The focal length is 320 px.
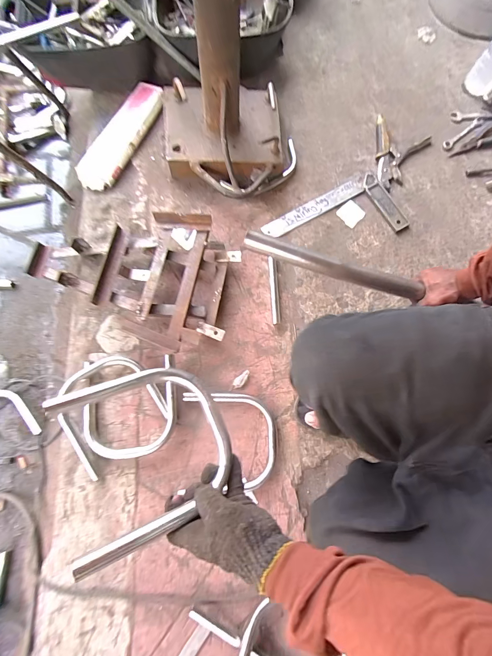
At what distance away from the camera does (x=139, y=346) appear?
742 mm

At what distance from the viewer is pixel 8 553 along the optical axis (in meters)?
0.734

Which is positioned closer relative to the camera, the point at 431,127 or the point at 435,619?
the point at 435,619

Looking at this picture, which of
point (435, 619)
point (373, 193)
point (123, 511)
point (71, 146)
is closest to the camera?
point (435, 619)

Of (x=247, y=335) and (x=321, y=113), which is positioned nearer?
(x=247, y=335)

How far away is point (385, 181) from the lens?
87.3 centimetres

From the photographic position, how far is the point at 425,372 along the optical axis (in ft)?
1.035

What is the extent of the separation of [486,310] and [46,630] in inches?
35.23

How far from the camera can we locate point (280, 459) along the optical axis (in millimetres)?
690

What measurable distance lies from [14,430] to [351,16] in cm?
161.2

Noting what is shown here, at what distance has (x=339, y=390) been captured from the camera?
13.11 inches

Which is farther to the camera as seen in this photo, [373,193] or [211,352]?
[373,193]

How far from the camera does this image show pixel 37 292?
36.20 inches

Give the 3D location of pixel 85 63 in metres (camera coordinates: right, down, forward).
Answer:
(-0.418, -0.691, 0.833)

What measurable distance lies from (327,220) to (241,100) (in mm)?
385

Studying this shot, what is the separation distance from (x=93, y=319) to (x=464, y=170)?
1.082m

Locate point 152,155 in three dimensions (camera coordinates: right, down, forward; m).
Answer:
(-0.254, -0.469, 0.869)

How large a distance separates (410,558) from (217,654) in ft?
1.557

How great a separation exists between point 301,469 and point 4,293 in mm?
927

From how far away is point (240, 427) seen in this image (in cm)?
70.6

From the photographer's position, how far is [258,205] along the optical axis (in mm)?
853

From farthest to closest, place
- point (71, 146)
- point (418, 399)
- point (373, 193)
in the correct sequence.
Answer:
1. point (71, 146)
2. point (373, 193)
3. point (418, 399)

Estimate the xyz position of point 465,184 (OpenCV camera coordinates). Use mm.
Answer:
(615, -401, 893)
